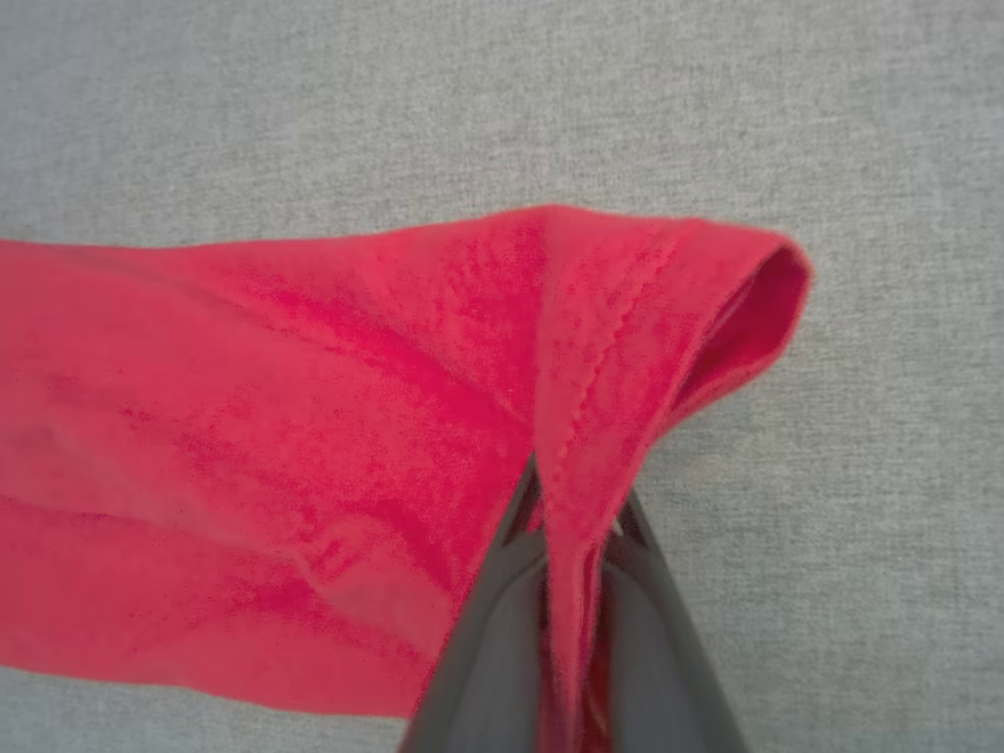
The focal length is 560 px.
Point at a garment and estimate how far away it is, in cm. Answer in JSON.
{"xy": [223, 401], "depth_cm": 15.8}
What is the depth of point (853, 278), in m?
0.13
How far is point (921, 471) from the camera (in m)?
0.13
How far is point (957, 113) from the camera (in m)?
0.13
